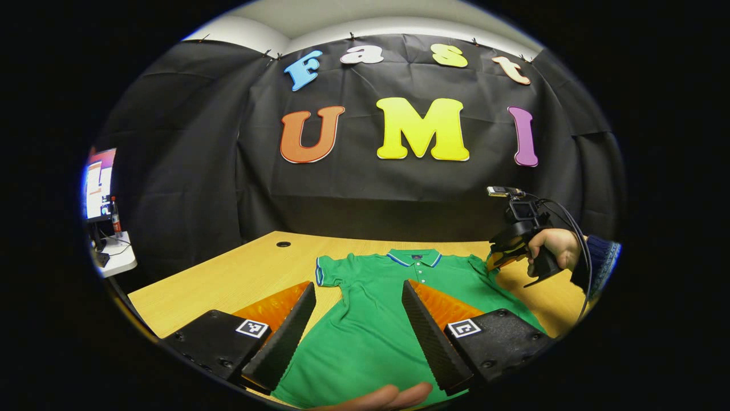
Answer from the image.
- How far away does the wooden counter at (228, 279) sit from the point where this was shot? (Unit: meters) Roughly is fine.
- ~0.32 m
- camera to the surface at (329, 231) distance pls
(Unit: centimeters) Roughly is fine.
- ~71 cm
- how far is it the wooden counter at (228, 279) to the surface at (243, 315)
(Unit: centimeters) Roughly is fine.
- ~38 cm
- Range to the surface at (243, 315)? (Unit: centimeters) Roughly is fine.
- ~7 cm
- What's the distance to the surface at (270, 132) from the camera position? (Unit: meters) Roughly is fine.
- ~0.68 m
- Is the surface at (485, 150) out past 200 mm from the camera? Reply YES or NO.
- YES
